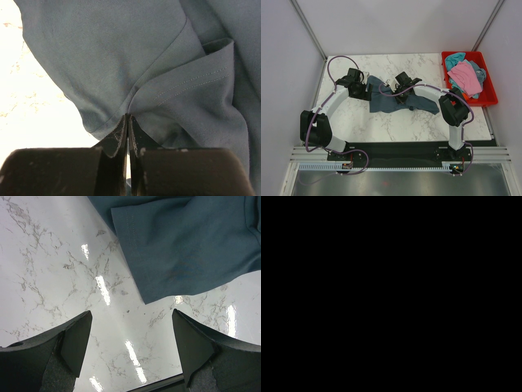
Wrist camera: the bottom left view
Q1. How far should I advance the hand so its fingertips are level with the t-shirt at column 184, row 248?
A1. 10.4 cm

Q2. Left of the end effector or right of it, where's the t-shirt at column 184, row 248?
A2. right

